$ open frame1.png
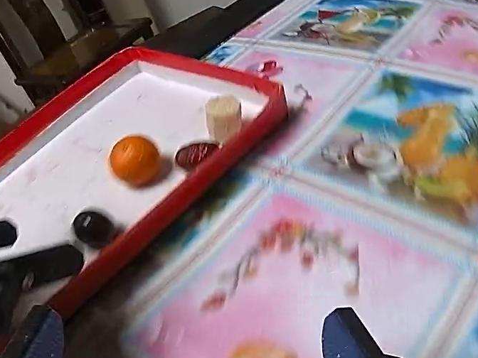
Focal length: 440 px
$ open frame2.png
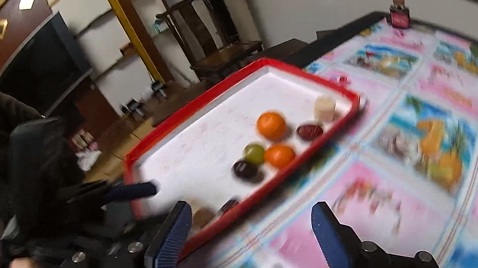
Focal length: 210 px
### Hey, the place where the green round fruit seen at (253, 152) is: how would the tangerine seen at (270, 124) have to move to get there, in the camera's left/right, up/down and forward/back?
left: 2.0 centimetres, down: 3.2 centimetres, back: 0.7 centimetres

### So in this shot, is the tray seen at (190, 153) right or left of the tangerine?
left

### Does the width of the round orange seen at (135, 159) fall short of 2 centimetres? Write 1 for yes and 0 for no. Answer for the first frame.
0

